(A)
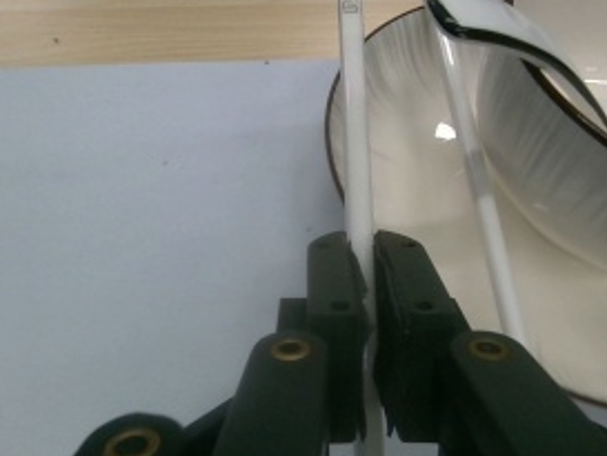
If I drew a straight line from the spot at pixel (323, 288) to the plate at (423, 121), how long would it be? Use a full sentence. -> The estimated distance from the plate at (423, 121) to the spot at pixel (323, 288) is 13.7cm.
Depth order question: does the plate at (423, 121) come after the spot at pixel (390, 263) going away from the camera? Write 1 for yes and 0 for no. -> 1
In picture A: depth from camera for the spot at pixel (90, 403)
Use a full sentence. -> Relative to the camera, the spot at pixel (90, 403) sits at a depth of 13.3cm.
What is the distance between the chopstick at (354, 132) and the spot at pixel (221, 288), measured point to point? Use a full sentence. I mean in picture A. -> The distance of the chopstick at (354, 132) from the spot at pixel (221, 288) is about 7.4cm.
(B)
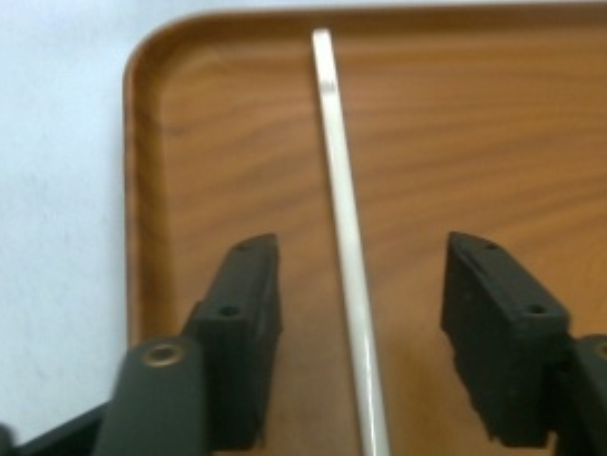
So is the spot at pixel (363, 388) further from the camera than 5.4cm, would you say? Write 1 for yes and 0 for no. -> 1
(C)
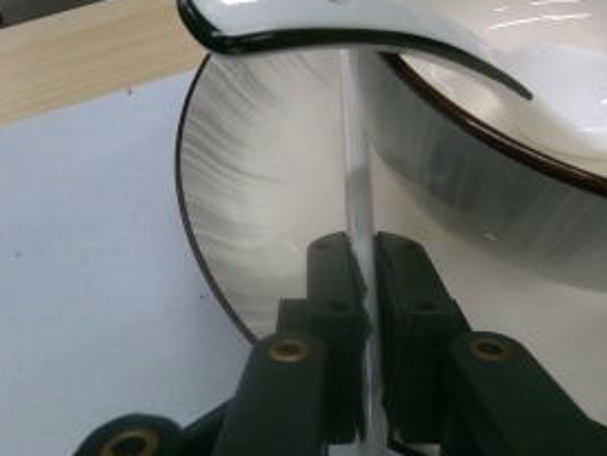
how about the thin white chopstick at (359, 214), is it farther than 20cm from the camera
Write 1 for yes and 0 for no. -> 0
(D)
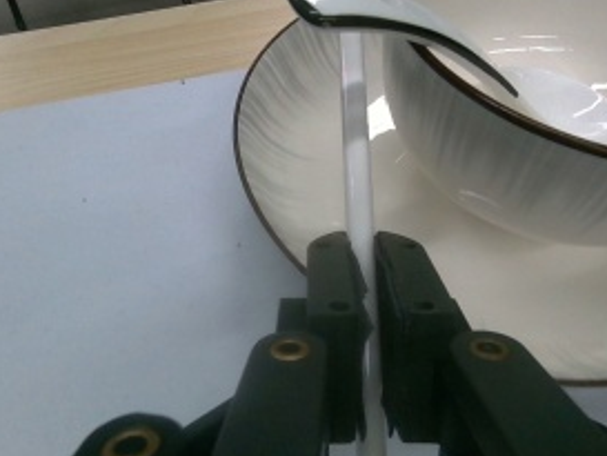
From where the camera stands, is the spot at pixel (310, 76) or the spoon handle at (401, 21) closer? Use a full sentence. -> Comparing the spot at pixel (310, 76) with the spoon handle at (401, 21), the nearer to the camera is the spoon handle at (401, 21).
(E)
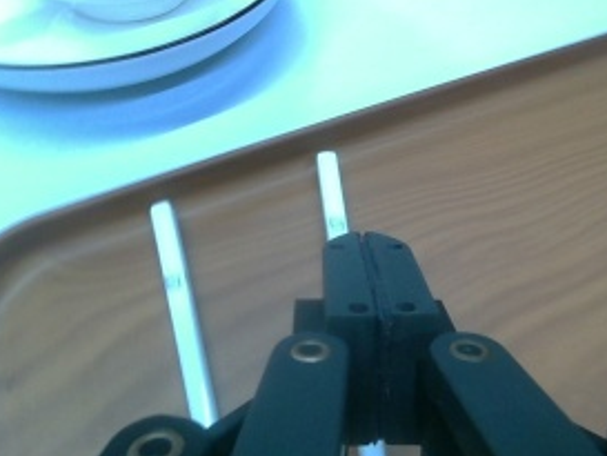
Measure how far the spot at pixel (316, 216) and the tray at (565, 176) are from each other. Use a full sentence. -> From the spot at pixel (316, 216) to the tray at (565, 176) it is 9.4cm.
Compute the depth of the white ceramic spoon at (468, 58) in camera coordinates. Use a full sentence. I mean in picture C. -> The picture puts the white ceramic spoon at (468, 58) at a depth of 8.3cm.
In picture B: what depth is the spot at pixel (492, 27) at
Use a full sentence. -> The distance from the camera to the spot at pixel (492, 27) is 19.0cm.
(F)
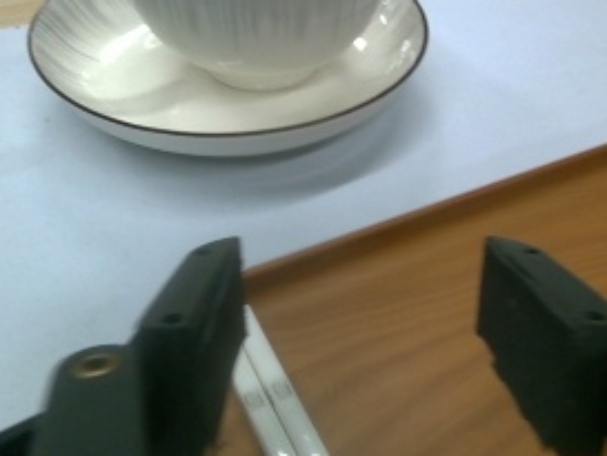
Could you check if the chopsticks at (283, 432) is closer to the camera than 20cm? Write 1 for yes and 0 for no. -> 1
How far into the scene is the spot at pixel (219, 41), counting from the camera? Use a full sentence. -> From where the picture was taken, the spot at pixel (219, 41) is about 18.0cm away.
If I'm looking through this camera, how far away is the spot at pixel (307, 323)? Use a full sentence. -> The z-distance from the camera to the spot at pixel (307, 323) is 15.1cm.
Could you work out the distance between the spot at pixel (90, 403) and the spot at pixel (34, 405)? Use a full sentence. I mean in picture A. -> The straight-line distance between the spot at pixel (90, 403) and the spot at pixel (34, 405) is 1.5cm.
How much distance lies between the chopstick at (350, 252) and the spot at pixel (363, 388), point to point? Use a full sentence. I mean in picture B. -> distance from the chopstick at (350, 252) to the spot at pixel (363, 388) is roughly 3.5cm
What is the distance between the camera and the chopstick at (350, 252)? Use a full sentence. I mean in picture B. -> The estimated depth of the chopstick at (350, 252) from the camera is 12.8cm.
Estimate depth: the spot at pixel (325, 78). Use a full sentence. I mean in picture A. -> The spot at pixel (325, 78) has a depth from the camera of 22.0cm.
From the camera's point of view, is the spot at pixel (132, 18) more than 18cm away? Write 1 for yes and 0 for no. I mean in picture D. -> 1
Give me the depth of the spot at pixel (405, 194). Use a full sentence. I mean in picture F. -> The distance between the camera and the spot at pixel (405, 194) comes out to 19.7cm.
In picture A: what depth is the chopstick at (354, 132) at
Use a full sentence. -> Measured from the camera, the chopstick at (354, 132) is 10.8cm away.
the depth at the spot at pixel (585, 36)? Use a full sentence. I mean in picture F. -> In camera coordinates, the spot at pixel (585, 36) has a depth of 28.7cm.
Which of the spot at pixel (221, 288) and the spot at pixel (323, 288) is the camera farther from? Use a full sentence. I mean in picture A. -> When the spot at pixel (221, 288) and the spot at pixel (323, 288) are compared by camera distance, the farther is the spot at pixel (221, 288).
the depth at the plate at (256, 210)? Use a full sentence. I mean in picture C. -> The plate at (256, 210) lies at roughly 13.9cm from the camera.
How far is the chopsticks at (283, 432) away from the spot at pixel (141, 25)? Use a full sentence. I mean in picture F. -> The real-world distance between the chopsticks at (283, 432) and the spot at pixel (141, 25) is approximately 22.9cm.
